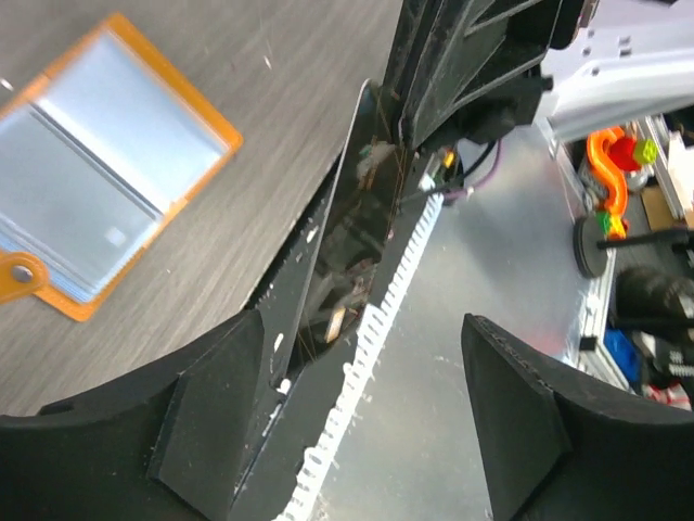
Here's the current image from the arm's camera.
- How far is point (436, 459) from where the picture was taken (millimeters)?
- 462 millimeters.
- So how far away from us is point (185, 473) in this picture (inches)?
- 3.5 inches.
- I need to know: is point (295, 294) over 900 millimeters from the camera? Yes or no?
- No.
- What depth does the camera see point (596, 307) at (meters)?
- 0.793 meters.
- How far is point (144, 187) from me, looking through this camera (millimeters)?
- 298 millimeters.
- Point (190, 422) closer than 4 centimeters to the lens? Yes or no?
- No.
